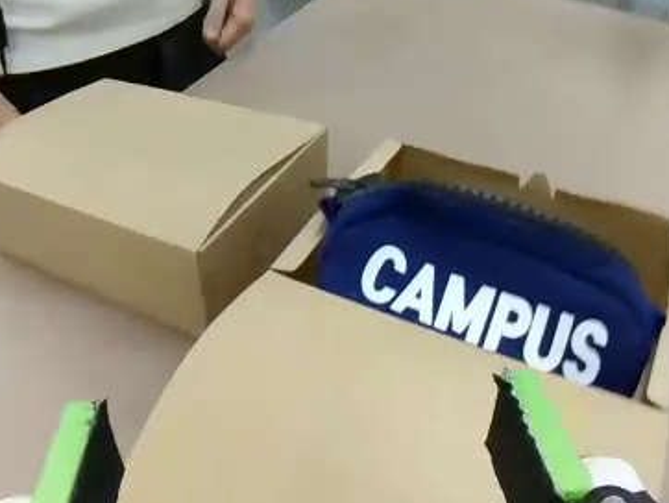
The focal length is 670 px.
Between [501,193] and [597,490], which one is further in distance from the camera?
[501,193]

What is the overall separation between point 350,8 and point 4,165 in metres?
0.639

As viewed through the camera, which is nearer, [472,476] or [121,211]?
[472,476]

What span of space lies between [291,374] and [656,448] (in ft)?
0.622

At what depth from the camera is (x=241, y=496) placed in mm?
293

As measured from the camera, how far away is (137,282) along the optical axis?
0.456 metres

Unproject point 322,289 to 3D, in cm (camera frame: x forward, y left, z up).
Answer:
(39.8, 0.7, -2.3)

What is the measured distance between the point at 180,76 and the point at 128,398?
0.569 meters

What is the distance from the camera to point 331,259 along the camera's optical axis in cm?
39.8

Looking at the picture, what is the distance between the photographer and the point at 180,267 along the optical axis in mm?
423

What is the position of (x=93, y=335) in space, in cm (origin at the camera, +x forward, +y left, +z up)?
(46.5, 17.5, -6.2)

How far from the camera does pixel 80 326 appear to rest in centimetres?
47.1

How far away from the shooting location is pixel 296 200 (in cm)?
51.8

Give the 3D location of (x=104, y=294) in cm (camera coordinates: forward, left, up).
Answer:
(48.8, 17.4, -3.4)

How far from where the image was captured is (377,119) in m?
0.701

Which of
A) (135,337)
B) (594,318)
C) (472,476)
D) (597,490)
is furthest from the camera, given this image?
(135,337)

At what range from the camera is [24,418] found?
405 mm

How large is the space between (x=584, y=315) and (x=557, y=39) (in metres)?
0.634

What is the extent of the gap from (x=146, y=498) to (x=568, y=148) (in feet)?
1.765

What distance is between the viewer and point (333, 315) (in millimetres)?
367

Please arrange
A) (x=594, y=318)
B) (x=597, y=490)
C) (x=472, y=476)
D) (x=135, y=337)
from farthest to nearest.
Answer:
(x=135, y=337)
(x=594, y=318)
(x=472, y=476)
(x=597, y=490)

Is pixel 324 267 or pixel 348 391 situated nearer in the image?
pixel 348 391

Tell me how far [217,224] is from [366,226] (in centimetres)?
9.8
